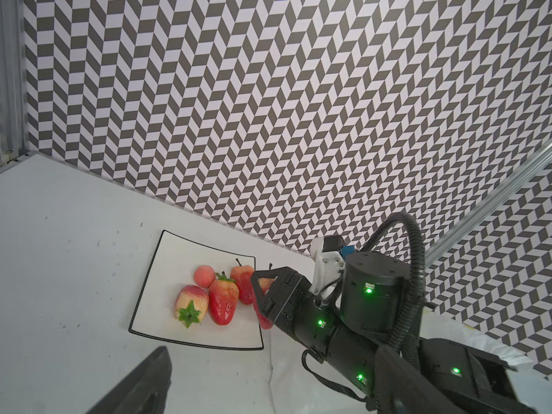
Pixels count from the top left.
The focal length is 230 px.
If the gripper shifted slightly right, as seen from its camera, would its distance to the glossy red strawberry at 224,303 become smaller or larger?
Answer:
larger
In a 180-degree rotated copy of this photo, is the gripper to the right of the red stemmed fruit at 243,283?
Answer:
no
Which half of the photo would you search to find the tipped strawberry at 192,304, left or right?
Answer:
left
